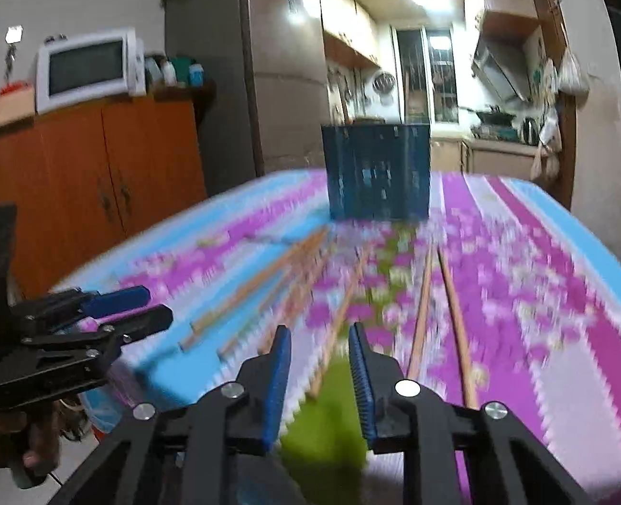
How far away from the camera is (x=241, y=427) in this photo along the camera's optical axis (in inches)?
2.52

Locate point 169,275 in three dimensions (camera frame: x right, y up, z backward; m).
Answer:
(-0.166, -0.026, -0.319)

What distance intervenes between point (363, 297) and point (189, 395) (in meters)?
0.15

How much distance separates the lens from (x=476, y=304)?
0.21 m

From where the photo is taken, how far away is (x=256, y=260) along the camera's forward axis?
326 millimetres

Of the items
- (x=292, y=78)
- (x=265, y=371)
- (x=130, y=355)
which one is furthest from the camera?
(x=292, y=78)

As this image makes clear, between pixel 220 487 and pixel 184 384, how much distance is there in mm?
143

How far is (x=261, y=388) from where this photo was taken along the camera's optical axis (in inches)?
3.09

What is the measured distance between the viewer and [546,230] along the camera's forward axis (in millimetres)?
326

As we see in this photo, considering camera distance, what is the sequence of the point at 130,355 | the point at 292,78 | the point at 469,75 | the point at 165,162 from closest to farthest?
the point at 130,355
the point at 165,162
the point at 292,78
the point at 469,75

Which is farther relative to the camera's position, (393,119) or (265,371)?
(393,119)

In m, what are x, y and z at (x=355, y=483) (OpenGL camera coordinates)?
(0.020, -0.104, -0.102)

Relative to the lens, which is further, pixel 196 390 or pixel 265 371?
pixel 196 390

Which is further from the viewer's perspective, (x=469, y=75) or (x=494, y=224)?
(x=469, y=75)

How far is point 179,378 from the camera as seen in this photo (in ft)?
0.56

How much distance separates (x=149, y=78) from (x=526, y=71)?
2442mm

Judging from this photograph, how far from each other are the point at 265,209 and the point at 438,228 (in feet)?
1.00

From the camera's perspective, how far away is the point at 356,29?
7.297 feet

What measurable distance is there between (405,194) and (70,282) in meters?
0.51

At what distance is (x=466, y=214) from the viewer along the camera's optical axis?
1.314 ft

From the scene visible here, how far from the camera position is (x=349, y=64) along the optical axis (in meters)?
2.82

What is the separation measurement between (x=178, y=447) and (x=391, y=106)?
3.81 m

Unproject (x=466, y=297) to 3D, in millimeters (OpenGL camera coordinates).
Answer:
(130, -36, -218)
